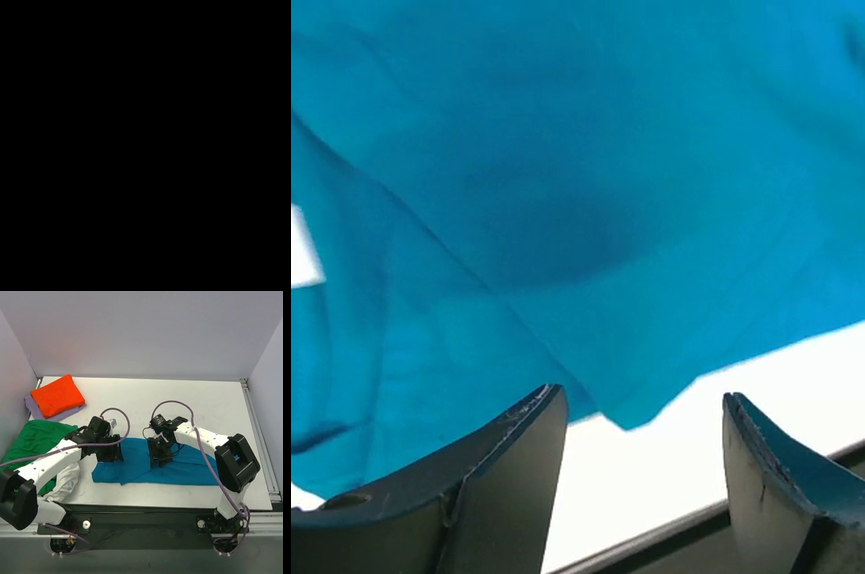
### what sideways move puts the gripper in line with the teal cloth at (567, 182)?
left: 1.1in

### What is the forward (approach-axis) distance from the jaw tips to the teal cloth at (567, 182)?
approximately 3.2in

